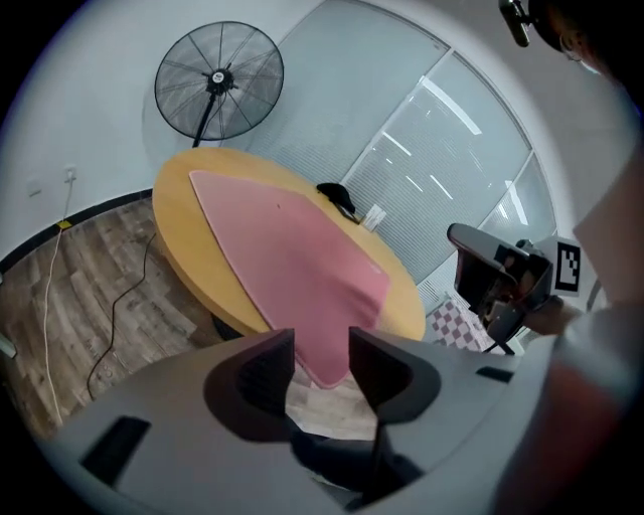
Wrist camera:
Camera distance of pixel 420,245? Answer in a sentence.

The camera is 43.3in from pixel 420,245.

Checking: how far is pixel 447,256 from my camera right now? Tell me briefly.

Somewhere near 43.1in.

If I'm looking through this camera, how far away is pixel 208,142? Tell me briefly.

Roughly 34.1in.

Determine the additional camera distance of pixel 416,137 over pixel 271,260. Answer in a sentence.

Pixel 416,137 is farther by 22.3in.

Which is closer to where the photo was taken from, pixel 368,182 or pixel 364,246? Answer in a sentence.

Pixel 364,246 is closer to the camera.

